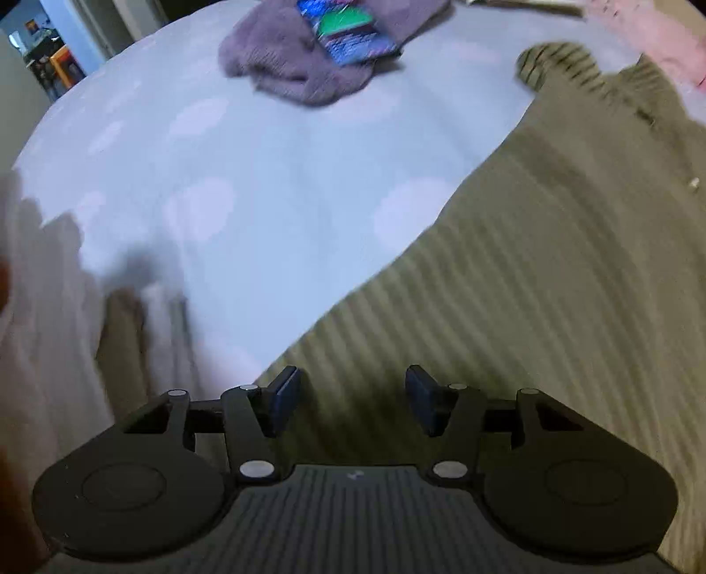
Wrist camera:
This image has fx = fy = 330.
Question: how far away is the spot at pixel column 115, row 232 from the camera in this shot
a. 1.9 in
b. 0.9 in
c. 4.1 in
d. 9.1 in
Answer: d

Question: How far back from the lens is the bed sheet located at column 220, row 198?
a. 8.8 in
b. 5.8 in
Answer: a

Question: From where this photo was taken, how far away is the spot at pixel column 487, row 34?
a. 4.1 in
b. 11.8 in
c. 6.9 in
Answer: b

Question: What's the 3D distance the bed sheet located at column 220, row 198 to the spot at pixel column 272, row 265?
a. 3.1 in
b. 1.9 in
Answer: a

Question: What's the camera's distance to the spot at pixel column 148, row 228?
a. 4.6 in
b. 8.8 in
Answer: b

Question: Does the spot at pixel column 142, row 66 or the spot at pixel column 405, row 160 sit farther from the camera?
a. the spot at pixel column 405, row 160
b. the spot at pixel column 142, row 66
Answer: b

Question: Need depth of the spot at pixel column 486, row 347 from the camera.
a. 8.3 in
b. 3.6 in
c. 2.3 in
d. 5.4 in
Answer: d

